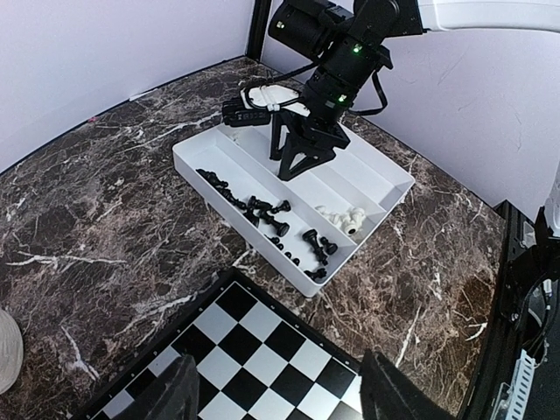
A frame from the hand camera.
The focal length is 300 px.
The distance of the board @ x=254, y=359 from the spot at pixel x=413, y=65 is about 59.1 cm.
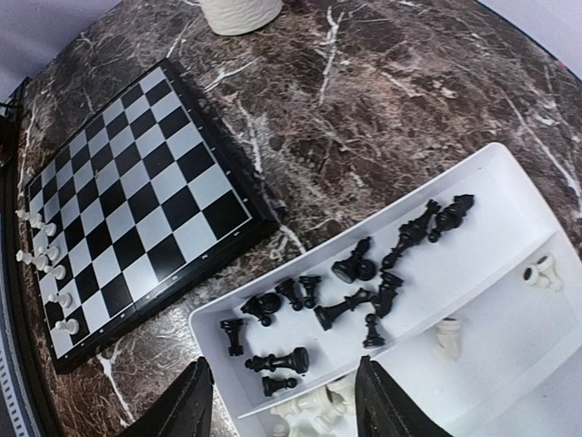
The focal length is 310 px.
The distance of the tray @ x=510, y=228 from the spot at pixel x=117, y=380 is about 36.6 cm.
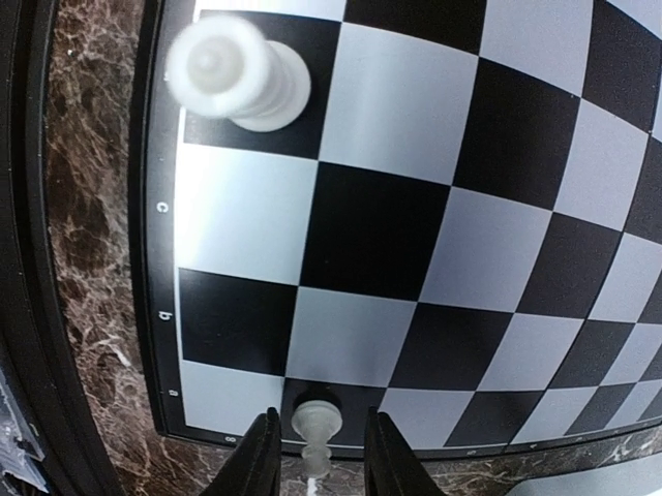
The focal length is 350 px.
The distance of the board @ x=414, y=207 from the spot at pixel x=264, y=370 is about 6.2 cm.
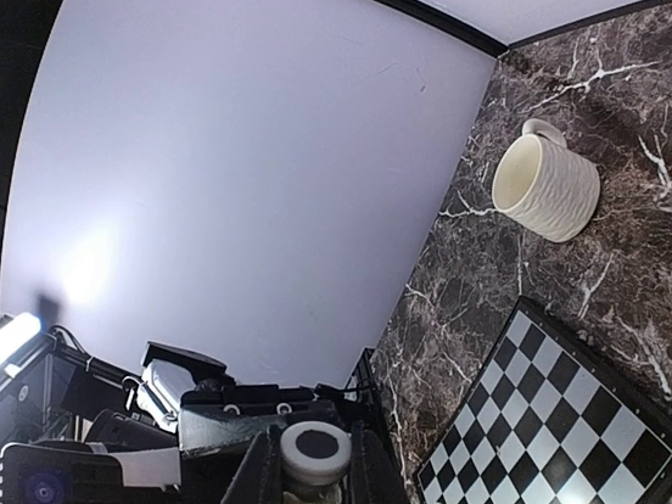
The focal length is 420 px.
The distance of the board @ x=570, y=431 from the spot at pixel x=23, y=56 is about 331.8 cm.
